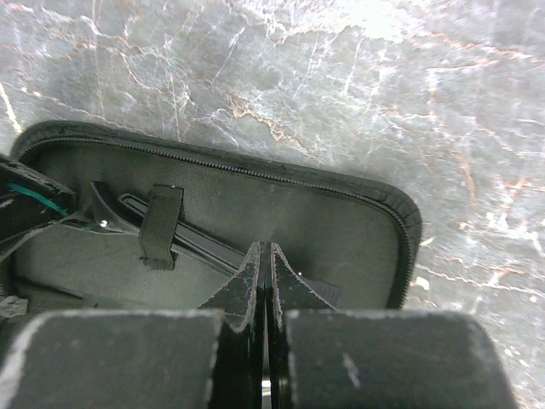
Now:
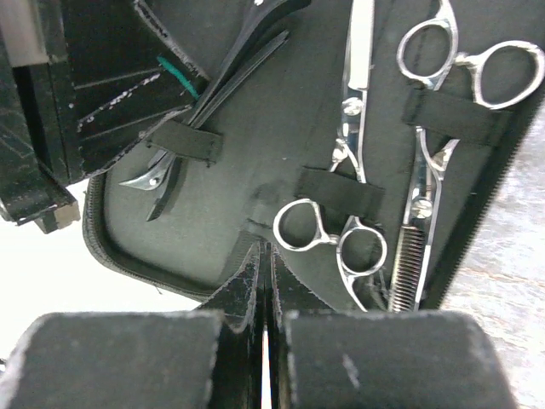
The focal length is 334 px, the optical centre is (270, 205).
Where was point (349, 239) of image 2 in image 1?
out of view
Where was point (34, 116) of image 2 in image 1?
moved
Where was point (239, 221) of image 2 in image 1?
out of view
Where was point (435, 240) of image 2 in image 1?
out of view
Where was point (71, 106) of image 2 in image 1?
moved
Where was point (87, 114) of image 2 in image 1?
out of view
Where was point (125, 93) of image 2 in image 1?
out of view
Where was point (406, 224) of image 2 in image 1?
out of view
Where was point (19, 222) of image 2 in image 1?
moved
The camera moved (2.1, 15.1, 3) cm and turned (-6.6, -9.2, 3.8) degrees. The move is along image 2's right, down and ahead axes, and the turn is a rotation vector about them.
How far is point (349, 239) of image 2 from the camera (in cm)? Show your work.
In image 1: out of view, so can't triangulate
Depth ≈ 17.6 cm
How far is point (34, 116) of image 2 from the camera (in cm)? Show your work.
In image 1: it moved, so can't triangulate
Depth ≈ 8.3 cm
